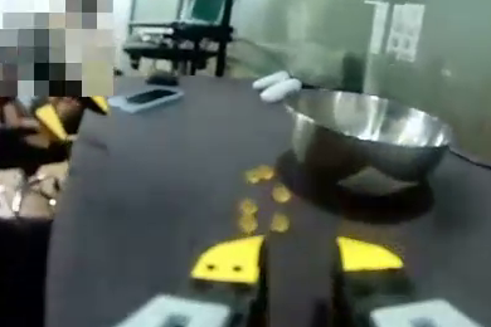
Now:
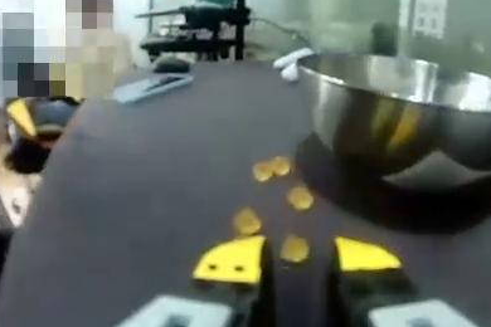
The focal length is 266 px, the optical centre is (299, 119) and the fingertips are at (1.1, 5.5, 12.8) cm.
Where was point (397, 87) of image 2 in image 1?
[354, 120]
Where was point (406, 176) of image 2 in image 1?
[354, 182]
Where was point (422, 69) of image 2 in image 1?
[374, 105]
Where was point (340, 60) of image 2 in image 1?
[313, 99]
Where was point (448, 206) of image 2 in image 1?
[386, 205]
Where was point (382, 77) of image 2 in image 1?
[343, 109]
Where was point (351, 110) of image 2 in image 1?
[317, 137]
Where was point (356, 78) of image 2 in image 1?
[324, 112]
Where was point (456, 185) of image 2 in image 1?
[389, 191]
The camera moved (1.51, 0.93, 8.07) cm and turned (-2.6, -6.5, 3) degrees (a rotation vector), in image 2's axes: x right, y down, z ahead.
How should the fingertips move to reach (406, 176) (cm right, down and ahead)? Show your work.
Match in image 1: (354, 182)
Lens distortion: too large to triangulate
Estimated depth ~ 14.5 cm
Right of the camera ~ 6.3 cm
Down from the camera ~ 3.4 cm
Offset = (right, down, depth) - fingertips = (6.3, 3.4, 14.5) - (1.1, 5.5, 12.8) = (5.2, -2.1, 1.7) cm
Is that point where the fingertips would close? no
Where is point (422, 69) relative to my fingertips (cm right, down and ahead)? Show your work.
Match in image 1: (374, 105)
Lens distortion: too large to triangulate
Estimated depth ~ 26.6 cm
Right of the camera ~ 13.5 cm
Down from the camera ~ -5.4 cm
Offset = (right, down, depth) - fingertips = (13.5, -5.4, 26.6) - (1.1, 5.5, 12.8) = (12.4, -10.9, 13.8) cm
Is that point where the fingertips would close? no
